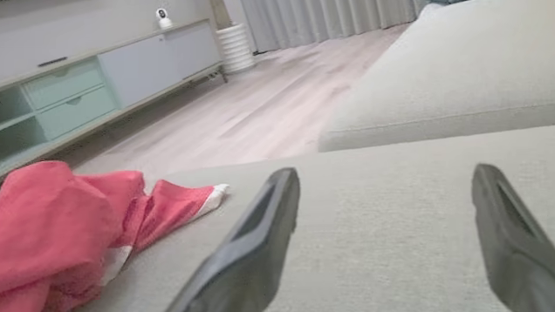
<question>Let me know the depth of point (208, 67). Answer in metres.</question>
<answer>It's roughly 3.344 metres from the lens.</answer>
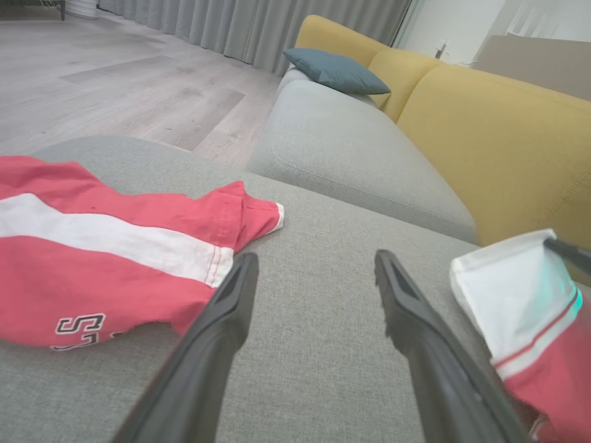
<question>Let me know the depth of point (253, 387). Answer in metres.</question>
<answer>It's roughly 0.186 metres from the lens.</answer>
